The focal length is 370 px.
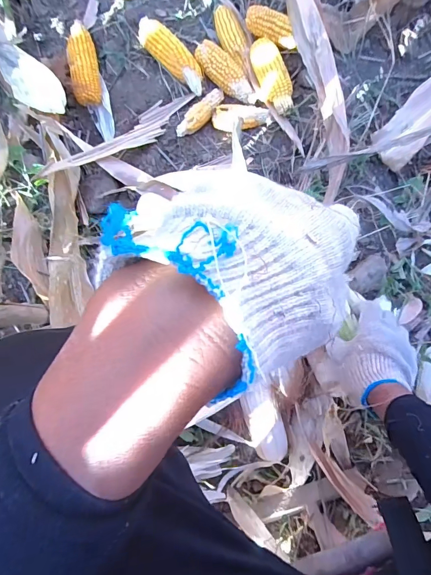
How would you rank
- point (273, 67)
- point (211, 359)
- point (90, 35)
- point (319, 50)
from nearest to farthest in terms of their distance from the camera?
point (211, 359) → point (319, 50) → point (273, 67) → point (90, 35)

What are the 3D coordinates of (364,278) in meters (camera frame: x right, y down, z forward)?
(0.234, -0.014, 0.575)

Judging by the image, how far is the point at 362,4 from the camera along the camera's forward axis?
0.660 metres

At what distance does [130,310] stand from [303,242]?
7.3 cm

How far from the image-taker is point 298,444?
57.7 centimetres

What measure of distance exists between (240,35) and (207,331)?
0.720 m

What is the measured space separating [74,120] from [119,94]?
10.2cm

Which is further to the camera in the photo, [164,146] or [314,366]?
[164,146]

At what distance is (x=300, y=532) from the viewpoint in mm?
560

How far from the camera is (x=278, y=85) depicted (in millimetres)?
636

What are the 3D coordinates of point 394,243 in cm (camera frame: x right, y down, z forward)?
(30.8, -7.6, 62.8)

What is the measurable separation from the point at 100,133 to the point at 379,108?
0.552 m

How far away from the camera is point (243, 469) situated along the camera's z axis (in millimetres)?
572

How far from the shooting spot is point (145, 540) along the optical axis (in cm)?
20.0

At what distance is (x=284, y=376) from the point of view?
559 mm

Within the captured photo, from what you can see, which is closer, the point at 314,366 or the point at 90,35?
the point at 314,366

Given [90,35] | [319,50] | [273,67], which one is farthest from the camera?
[90,35]

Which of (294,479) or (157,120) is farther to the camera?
(157,120)

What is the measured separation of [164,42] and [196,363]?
2.367 ft

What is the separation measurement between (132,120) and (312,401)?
583 millimetres

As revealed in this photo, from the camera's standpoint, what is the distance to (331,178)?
61.3 cm

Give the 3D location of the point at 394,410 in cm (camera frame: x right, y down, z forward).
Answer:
(18.2, 12.5, 37.1)

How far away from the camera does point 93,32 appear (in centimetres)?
69.9
